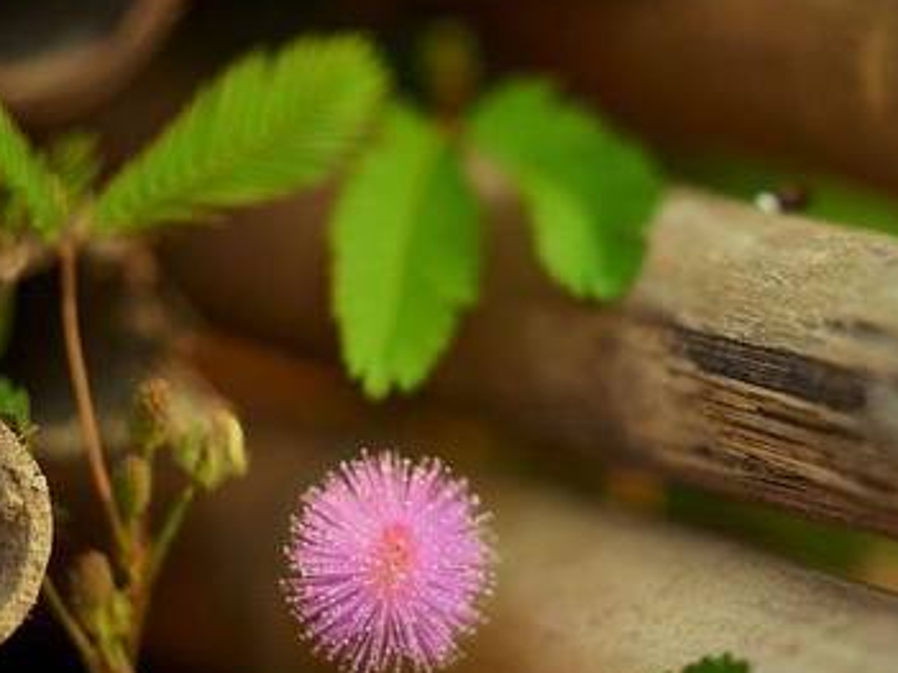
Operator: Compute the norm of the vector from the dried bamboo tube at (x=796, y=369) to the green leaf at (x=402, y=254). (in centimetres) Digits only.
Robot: 5.5
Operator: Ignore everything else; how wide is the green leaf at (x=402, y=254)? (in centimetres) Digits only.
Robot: 1.5
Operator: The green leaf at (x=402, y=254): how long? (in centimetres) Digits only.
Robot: 2.8
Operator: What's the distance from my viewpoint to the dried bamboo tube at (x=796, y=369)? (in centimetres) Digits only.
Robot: 34.1
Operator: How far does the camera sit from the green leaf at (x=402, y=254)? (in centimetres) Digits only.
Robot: 38.2
